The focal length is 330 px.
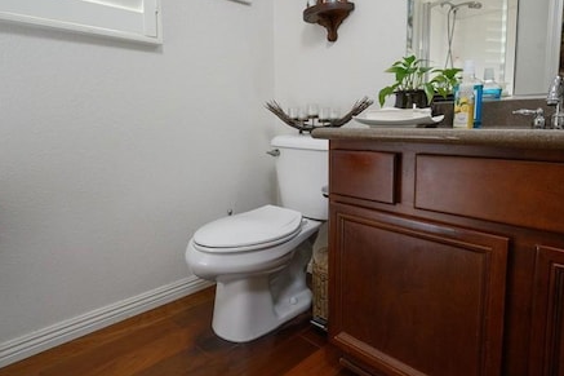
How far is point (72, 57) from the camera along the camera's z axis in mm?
1229

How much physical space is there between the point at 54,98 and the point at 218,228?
75 cm

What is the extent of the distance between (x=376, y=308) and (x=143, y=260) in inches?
40.7

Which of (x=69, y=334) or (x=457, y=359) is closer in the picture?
(x=457, y=359)

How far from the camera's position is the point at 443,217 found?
2.57 ft

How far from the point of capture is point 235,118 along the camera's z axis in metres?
1.73

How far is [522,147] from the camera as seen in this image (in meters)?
0.63

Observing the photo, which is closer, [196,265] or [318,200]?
[196,265]

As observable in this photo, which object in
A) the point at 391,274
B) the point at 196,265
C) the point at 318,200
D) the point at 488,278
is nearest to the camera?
the point at 488,278

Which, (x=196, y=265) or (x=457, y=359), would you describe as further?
(x=196, y=265)

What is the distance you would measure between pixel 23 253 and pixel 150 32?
945 millimetres

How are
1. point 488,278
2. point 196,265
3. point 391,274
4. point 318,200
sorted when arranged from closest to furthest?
point 488,278
point 391,274
point 196,265
point 318,200

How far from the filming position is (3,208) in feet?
3.90

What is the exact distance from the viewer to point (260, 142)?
1.87 m

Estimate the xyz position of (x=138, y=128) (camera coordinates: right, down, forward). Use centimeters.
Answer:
(-60, -26, 143)

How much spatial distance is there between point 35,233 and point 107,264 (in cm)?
29

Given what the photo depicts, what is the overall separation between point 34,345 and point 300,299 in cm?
99

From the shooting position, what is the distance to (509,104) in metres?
1.09

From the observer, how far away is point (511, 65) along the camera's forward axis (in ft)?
3.62

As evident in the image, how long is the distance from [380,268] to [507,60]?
2.87 ft

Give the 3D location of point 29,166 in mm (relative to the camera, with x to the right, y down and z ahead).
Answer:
(-875, -85, 1213)

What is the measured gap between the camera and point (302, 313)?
1.51m

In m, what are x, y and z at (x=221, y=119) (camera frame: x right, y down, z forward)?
(-0.30, -0.35, 1.68)
